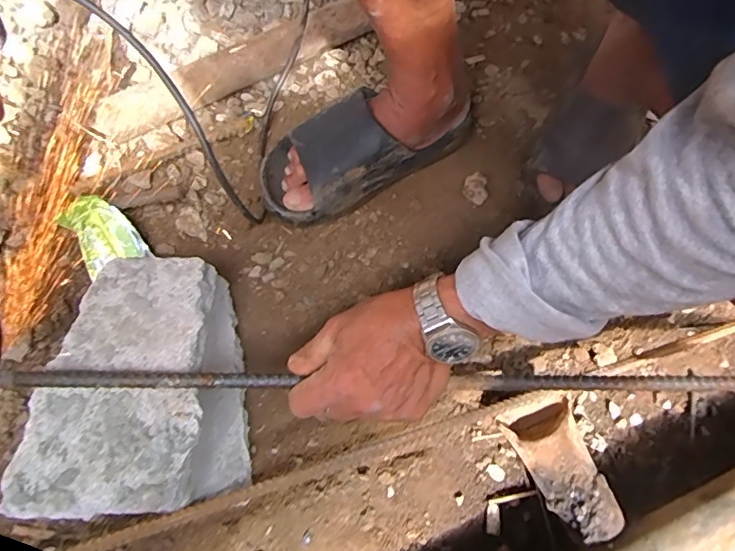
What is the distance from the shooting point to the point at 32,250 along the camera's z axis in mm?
509

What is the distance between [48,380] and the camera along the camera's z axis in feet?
1.150

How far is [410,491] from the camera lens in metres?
0.429

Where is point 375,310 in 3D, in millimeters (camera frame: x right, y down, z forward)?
(6, 25, 348)

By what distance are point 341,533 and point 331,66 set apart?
0.531m

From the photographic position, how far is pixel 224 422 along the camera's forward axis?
42.8cm

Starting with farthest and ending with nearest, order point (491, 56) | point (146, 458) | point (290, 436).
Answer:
point (491, 56)
point (290, 436)
point (146, 458)

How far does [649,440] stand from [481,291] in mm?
304

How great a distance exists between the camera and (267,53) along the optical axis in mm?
561

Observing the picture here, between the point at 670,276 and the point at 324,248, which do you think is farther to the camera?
the point at 324,248

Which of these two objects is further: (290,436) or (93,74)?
(93,74)

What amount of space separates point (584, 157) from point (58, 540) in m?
0.635

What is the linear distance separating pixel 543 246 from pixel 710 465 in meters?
0.342

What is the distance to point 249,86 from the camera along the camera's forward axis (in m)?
0.578

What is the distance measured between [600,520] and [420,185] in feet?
1.218

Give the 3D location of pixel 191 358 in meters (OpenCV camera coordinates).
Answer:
(-0.139, 0.066, 0.381)

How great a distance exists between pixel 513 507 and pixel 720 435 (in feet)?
0.722

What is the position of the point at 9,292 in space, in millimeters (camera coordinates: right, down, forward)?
(-366, 17, 493)

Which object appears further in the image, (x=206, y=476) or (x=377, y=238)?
(x=377, y=238)

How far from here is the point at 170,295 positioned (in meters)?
0.398

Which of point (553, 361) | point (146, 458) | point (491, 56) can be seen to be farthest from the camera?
point (491, 56)

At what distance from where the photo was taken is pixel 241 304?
49.8 centimetres

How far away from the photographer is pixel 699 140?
9.85 inches
